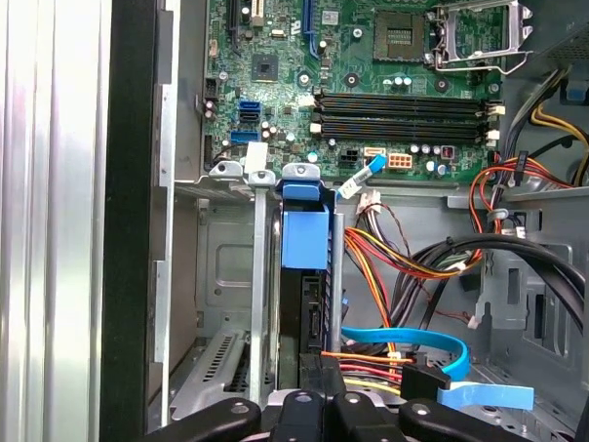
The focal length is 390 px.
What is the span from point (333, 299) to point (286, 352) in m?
0.034

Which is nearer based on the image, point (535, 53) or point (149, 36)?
point (149, 36)

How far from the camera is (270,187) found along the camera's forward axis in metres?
0.179

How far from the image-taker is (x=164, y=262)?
0.548ft

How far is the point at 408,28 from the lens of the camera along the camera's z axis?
1.047ft

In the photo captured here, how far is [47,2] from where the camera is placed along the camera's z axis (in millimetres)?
334

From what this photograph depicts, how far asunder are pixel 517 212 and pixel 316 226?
0.200 m

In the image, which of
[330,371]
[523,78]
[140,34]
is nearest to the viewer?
[330,371]

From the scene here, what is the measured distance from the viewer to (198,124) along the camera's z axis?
12.24 inches

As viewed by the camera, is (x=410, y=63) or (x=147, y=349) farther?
(x=410, y=63)

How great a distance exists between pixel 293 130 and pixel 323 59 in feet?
0.211

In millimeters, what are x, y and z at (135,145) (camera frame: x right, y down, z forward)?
(-67, -31, 161)

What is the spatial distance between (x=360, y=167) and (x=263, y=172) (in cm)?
16.1

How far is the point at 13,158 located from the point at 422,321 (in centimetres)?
38.3

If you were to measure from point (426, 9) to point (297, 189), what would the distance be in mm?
245

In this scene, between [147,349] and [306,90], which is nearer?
[147,349]

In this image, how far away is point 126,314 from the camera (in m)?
0.161

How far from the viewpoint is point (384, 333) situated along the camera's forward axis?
8.78 inches

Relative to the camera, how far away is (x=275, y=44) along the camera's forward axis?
1.048ft

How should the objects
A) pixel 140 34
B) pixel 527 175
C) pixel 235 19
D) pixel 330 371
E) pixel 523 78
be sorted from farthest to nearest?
pixel 523 78
pixel 235 19
pixel 527 175
pixel 140 34
pixel 330 371

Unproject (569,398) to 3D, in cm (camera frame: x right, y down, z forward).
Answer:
(16.9, 10.9, 23.4)

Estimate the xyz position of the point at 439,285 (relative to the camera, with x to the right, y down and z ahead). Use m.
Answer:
(0.126, 0.056, 0.335)

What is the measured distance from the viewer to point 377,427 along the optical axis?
3.62 inches
